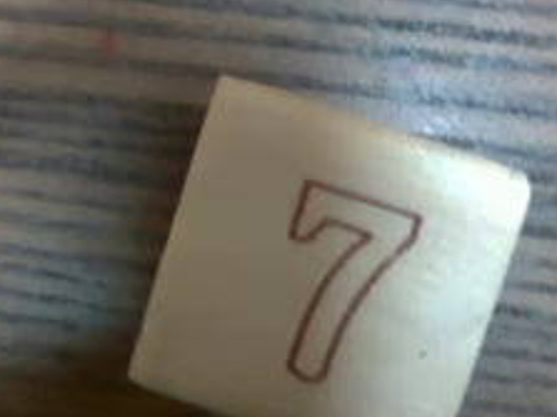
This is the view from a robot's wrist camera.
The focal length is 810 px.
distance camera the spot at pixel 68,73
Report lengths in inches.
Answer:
4.1in
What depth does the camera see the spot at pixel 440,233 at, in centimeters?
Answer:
7.4cm
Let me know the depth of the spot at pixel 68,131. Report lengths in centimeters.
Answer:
10.3cm
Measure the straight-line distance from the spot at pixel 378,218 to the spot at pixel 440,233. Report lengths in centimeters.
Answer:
0.6cm
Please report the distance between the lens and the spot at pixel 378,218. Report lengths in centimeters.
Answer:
7.4cm
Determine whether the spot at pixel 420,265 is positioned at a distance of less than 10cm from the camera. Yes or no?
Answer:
yes
